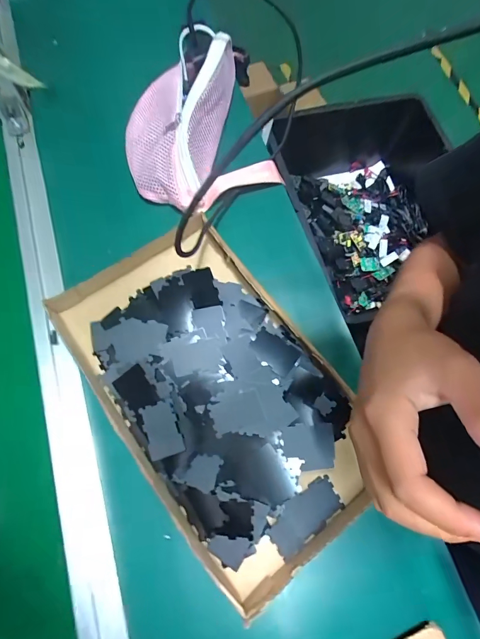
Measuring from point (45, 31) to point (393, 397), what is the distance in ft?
2.671

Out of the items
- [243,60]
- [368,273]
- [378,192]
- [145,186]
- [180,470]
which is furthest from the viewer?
[378,192]

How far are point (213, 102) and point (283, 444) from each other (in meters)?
0.404

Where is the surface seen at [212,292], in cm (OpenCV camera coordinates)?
(-3.2, -3.2, 40.3)

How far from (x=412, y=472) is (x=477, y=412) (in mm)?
50

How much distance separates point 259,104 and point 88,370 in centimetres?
120.9

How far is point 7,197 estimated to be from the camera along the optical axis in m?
0.460

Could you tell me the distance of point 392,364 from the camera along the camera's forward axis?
228 millimetres

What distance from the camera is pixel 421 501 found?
186mm

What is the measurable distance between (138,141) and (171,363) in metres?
0.279

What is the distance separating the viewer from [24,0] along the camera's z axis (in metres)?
0.519

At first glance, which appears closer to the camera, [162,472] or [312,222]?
[162,472]

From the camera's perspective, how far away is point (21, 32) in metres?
0.599

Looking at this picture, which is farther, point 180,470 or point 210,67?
point 210,67

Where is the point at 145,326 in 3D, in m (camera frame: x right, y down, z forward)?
(-0.102, 0.007, 0.380)

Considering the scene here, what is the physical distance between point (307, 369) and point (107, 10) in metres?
0.656

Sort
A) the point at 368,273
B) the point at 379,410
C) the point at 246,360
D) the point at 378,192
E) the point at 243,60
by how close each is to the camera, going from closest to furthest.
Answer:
the point at 379,410 < the point at 246,360 < the point at 243,60 < the point at 368,273 < the point at 378,192

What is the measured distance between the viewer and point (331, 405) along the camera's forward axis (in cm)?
35.3

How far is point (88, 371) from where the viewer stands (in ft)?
1.215

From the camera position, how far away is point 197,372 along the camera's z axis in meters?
0.371

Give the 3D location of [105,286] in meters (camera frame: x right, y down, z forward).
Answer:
(-0.153, -0.038, 0.399)

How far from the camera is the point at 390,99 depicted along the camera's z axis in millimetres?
888

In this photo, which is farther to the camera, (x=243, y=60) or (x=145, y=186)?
(x=243, y=60)
